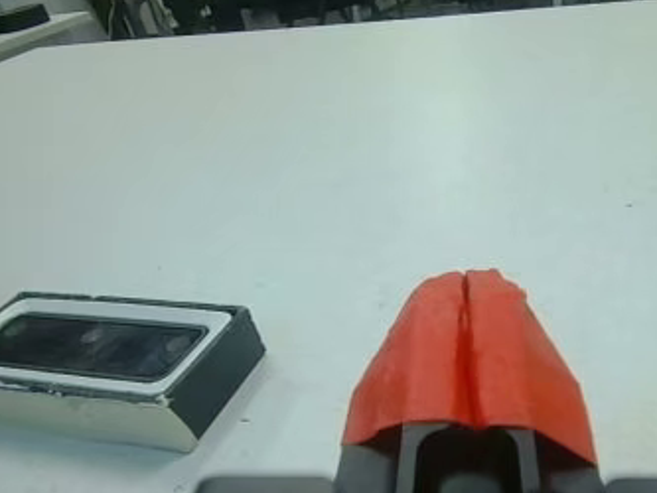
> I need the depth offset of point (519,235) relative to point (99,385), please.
4 cm
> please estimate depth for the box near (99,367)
20 cm
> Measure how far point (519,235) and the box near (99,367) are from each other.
16 cm
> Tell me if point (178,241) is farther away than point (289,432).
yes
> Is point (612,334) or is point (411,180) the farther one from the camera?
point (411,180)
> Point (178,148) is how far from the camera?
42 cm
